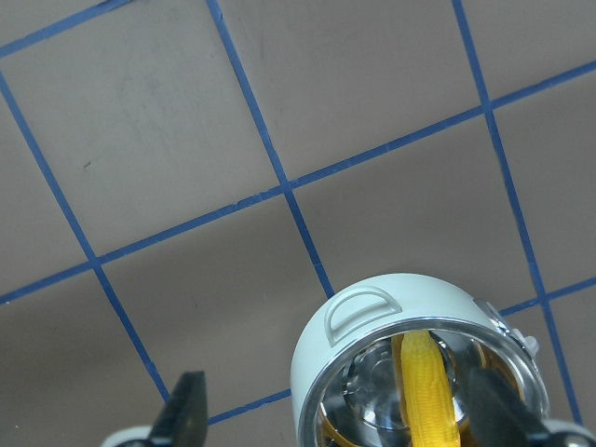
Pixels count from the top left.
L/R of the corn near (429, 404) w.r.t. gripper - Right
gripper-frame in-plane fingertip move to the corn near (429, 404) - Right 11.9 cm, down 15.4 cm
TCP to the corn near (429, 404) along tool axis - 26.4 cm
